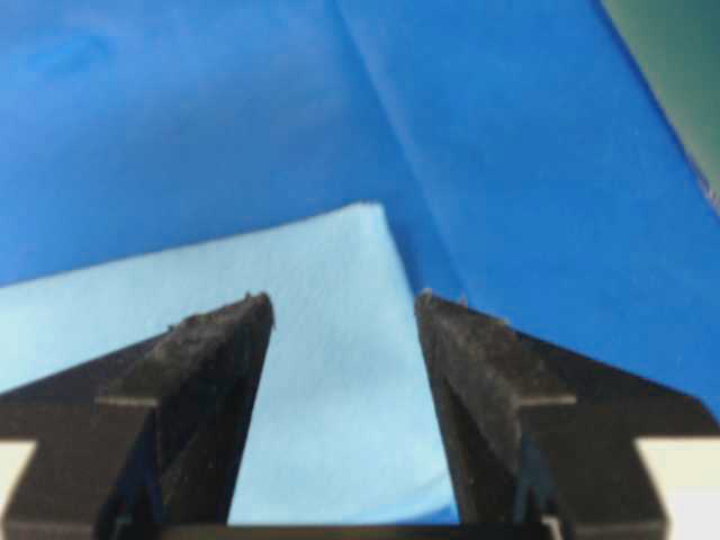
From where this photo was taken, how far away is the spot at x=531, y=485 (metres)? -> Approx. 0.084m
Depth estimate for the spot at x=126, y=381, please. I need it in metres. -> Approx. 0.095m
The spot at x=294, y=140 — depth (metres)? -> Approx. 0.387m
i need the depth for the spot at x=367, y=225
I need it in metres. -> Approx. 0.366m
